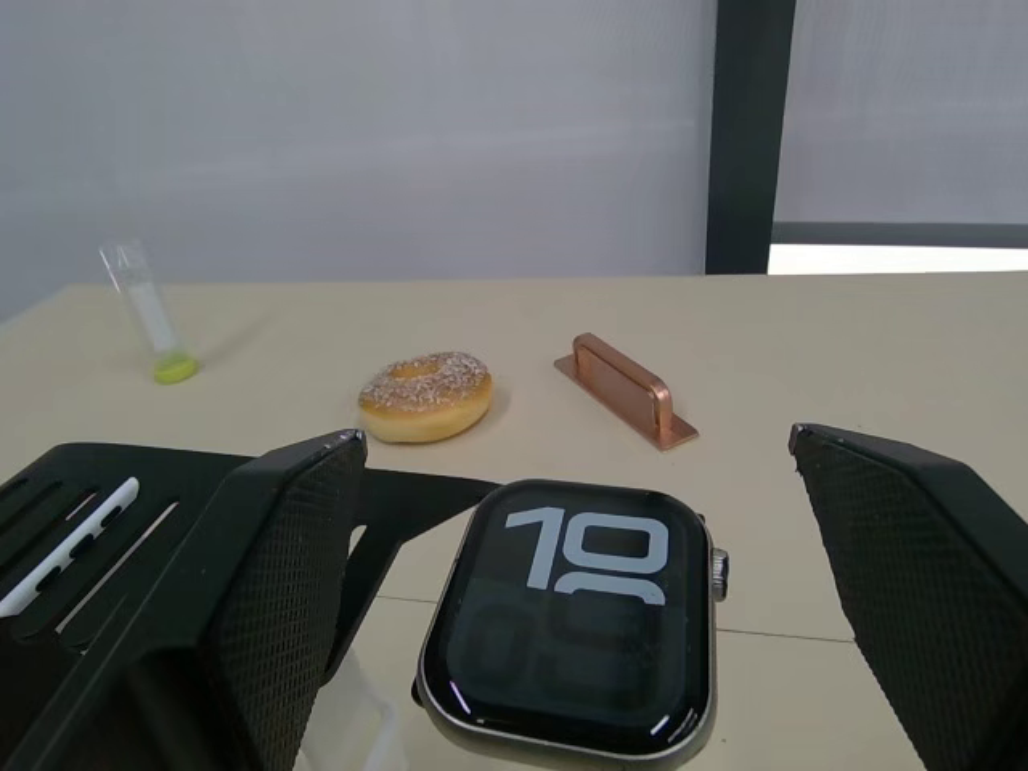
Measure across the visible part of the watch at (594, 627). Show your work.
True size ~ 3.6 cm
Edges: (435, 611), (714, 639)
Apparent size = sqrt((714 - 435)**2 + (639 - 611)**2) = 280 px
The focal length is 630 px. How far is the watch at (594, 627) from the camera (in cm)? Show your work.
Depth = focal length * true size / apparent size = 630 * 3.6 / 280 = 8.1 cm
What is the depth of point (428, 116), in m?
0.765
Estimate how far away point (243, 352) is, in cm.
56.0
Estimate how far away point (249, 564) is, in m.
0.063
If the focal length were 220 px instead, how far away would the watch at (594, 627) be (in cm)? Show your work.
Depth = focal length * true size / apparent size = 220 * 3.6 / 280 = 2.8 cm
